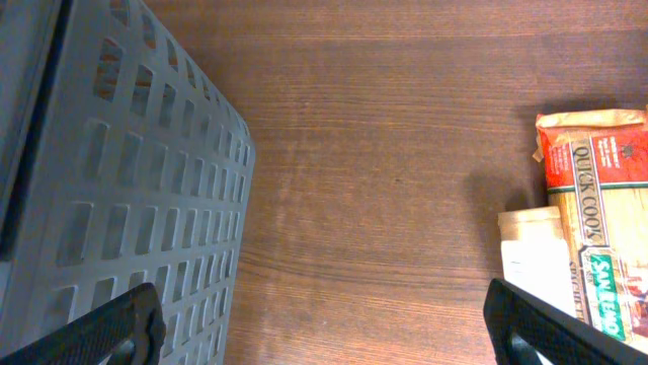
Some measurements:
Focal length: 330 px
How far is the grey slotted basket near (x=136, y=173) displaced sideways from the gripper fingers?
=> 99 mm left
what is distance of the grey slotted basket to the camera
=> 173 mm
